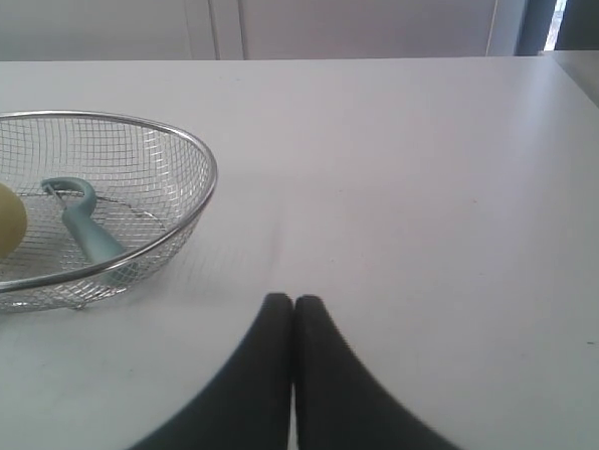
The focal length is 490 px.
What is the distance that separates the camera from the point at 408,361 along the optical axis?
300 mm

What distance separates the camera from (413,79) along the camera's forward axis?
621 mm

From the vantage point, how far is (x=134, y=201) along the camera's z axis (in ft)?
1.430

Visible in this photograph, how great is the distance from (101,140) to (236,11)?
51.7 centimetres

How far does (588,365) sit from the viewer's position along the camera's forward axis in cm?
29.2

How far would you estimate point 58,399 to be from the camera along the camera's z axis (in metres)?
0.294

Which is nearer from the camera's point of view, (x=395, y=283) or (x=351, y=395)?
(x=351, y=395)

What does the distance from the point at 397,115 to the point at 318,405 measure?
506 mm

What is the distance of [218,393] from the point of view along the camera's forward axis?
3.02 inches

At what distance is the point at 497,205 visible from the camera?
410 millimetres

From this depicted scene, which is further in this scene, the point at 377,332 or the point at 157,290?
the point at 157,290

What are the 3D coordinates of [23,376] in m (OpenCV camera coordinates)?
(-0.168, 0.092, 0.308)

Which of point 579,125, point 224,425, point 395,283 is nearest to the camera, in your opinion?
point 224,425

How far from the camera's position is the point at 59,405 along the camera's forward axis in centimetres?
29.2

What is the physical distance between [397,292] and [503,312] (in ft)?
0.219

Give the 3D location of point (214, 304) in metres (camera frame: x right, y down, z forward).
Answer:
(-0.058, 0.054, 0.344)

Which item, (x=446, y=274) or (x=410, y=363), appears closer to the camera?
(x=410, y=363)

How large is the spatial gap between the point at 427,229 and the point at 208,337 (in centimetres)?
18.7

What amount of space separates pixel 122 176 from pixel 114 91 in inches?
10.07

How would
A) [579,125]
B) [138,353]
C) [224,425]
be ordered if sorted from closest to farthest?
1. [224,425]
2. [138,353]
3. [579,125]

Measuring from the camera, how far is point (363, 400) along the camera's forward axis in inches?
2.98

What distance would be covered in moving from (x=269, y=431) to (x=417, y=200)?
1.225ft

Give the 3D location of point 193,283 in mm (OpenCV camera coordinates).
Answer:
(-77, 42, 361)
